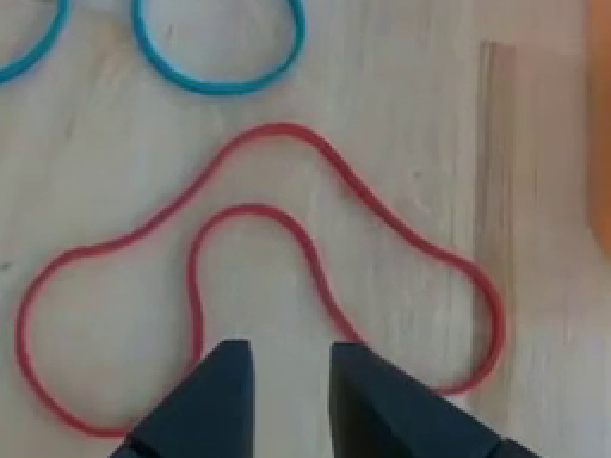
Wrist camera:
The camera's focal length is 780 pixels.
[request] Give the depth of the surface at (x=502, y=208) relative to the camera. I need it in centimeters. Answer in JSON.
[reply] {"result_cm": 20.3}
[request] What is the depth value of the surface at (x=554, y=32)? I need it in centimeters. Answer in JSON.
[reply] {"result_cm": 22.0}
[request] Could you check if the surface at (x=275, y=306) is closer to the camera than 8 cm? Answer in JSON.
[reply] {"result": false}
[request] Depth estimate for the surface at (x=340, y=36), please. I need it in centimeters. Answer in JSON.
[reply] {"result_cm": 20.0}
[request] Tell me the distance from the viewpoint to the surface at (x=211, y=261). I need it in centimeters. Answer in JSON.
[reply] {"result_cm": 17.7}
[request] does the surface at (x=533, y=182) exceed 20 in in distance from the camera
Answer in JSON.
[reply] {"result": false}
